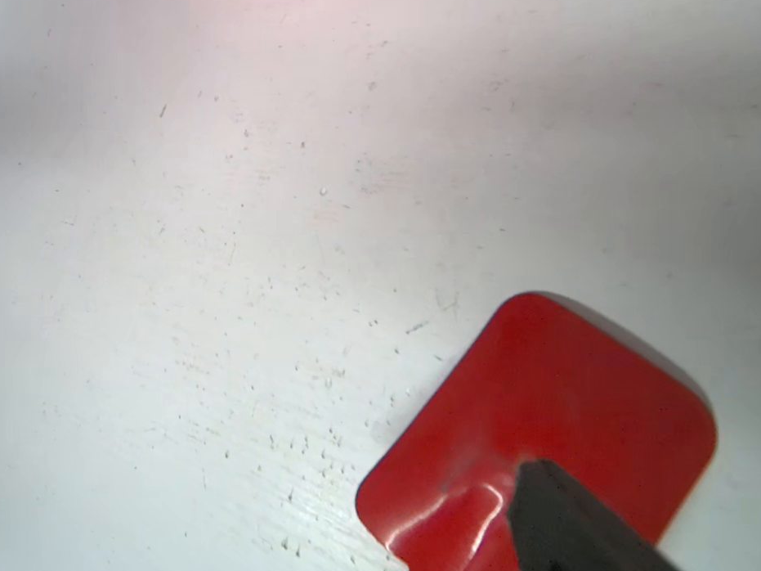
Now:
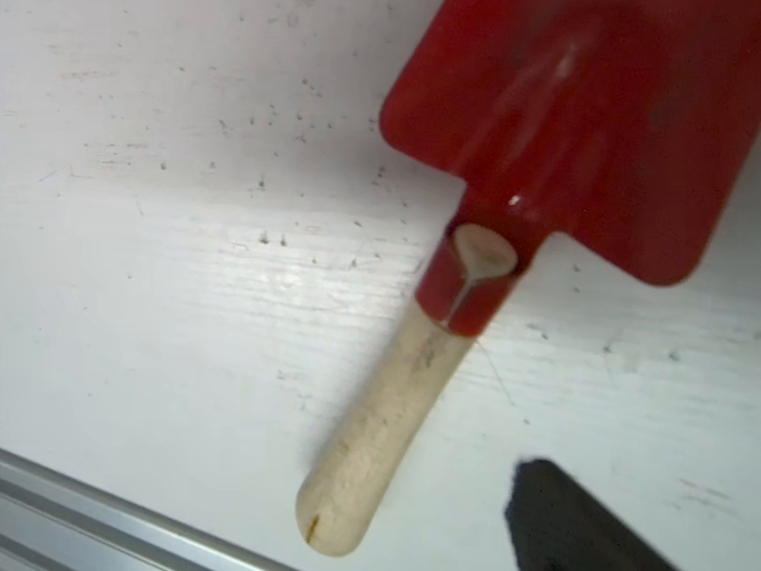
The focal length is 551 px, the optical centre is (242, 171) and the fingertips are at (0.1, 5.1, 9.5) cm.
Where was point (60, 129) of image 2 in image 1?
[166, 398]
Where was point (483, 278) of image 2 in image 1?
out of view
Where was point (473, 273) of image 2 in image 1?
out of view
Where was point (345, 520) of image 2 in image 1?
out of view
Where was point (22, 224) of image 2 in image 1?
[123, 459]
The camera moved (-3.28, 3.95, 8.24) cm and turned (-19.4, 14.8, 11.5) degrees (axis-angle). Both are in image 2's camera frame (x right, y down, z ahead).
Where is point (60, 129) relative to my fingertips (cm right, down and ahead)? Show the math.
In image 1: (166, 398)
Lens distortion: small, but non-square pixels can throw off triangulation
Estimated depth ≈ 20.5 cm
Right of the camera = (x - centre x) · depth / focal length = (60 - 242) · 20.5 / 551 = -6.8 cm
Down from the camera = (y - centre y) · depth / focal length = (129 - 171) · 20.5 / 551 = -1.6 cm
Offset = (right, down, depth) - fingertips = (-6.8, -1.6, 20.5) - (0.1, 5.1, 9.5) = (-6.9, -6.7, 11.0) cm
Between the fingers? no
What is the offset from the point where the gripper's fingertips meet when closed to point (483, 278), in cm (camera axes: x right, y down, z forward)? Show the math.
In image 1: out of view, so can't triangulate
Estimated depth ≈ 12.0 cm
Right of the camera = (x - centre x) · depth / focal length = (483 - 242) · 12.0 / 551 = 5.2 cm
Down from the camera = (y - centre y) · depth / focal length = (278 - 171) · 12.0 / 551 = 2.3 cm
Offset = (right, down, depth) - fingertips = (5.2, 2.3, 12.0) - (0.1, 5.1, 9.5) = (5.1, -2.8, 2.5) cm
Between the fingers? no
